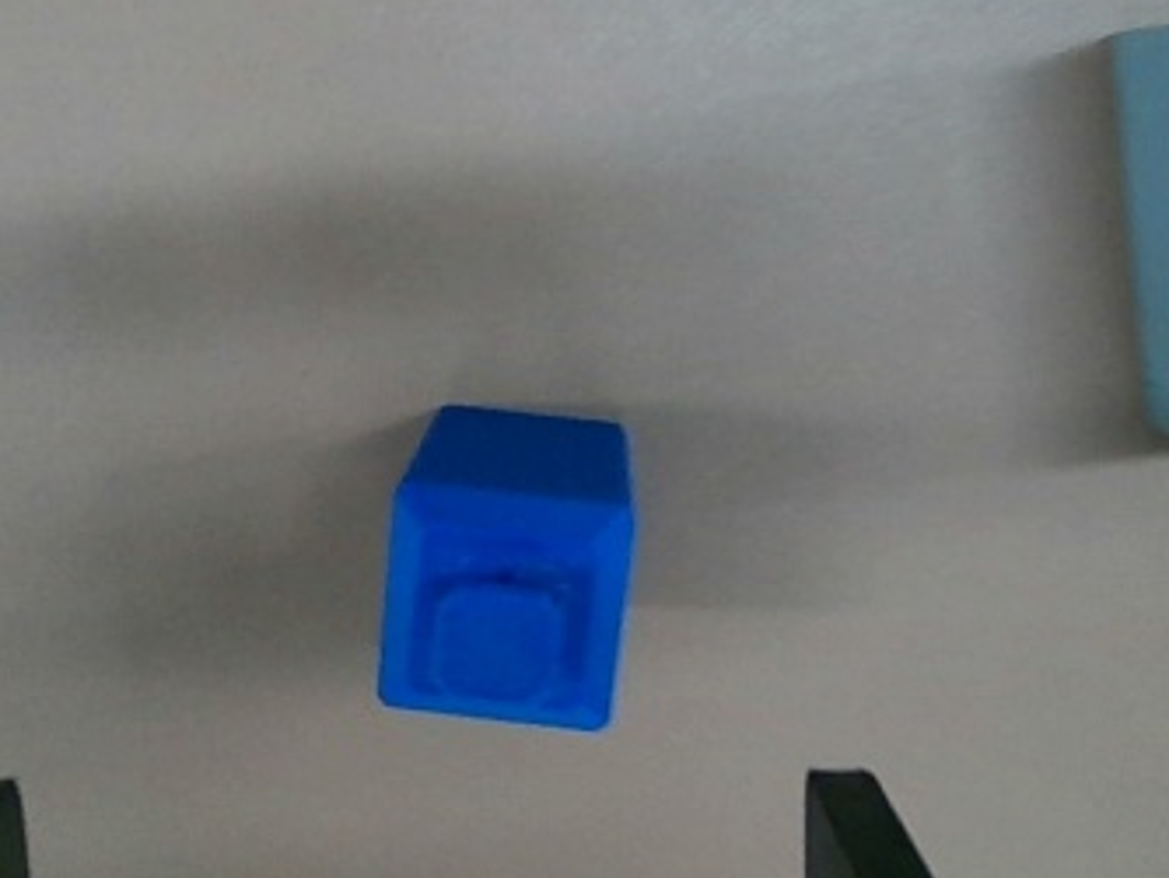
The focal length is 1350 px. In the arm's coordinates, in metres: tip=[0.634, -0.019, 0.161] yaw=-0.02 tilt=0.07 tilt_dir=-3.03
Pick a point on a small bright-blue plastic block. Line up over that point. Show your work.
Small bright-blue plastic block: at (516, 515)
Spot straight below the gripper: (499, 513)
Error right in the picture ≈ 0.003 m
Error up in the picture ≈ 0.000 m
Picture right, in the arm's axes = (cos(yaw), sin(yaw)) = (cos(-0.02), sin(-0.02)) = (1.000, -0.020)
Picture up, in the arm's axes = (-sin(yaw), cos(yaw)) = (0.020, 1.000)
Move = error right × picture right + error up × picture up = 0.003 × (1.000, -0.020) + 0.000 × (0.020, 1.000) = (0.003, 0.000) m
Target = tip + move = (0.634, -0.019) + (0.003, 0.000) = (0.637, -0.019) m
Distance to move = √(0.003² + 0.000²) = 0.003 m
Lined up to begin with (within 0.02 m)? 0.003 < 0.02, so yes
